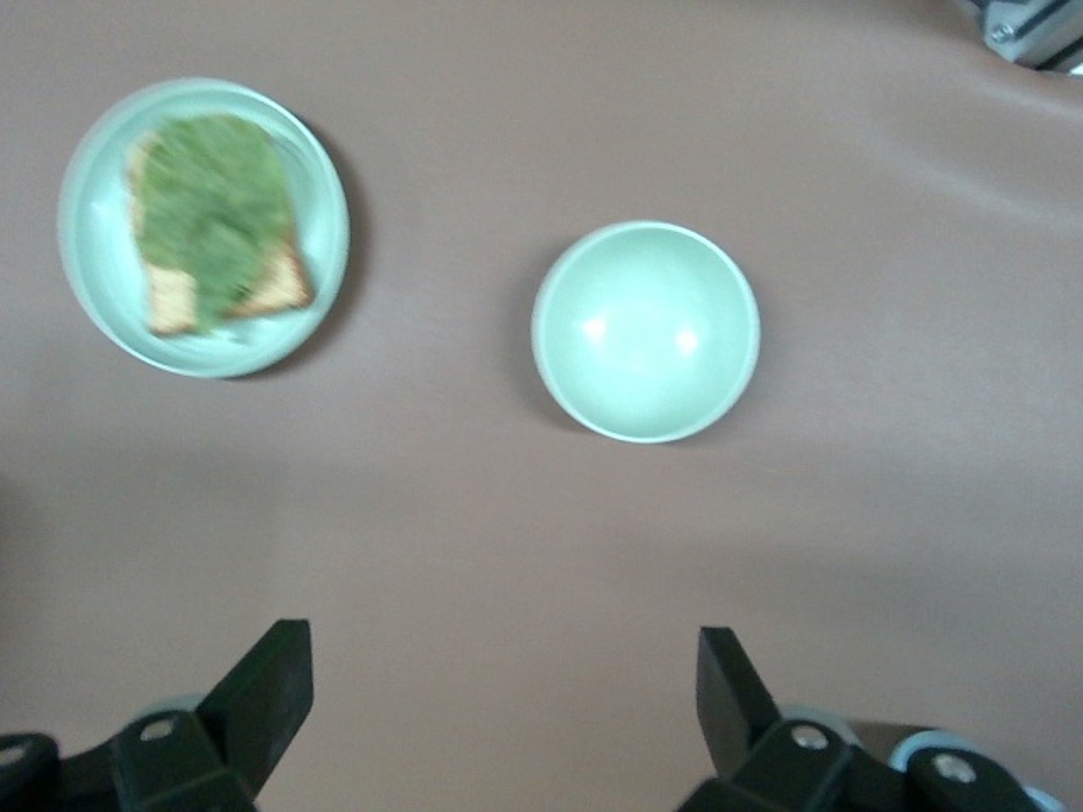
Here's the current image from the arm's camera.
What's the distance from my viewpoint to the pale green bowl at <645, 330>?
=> 44.0 cm
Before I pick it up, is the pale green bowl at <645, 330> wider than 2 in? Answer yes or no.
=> Yes
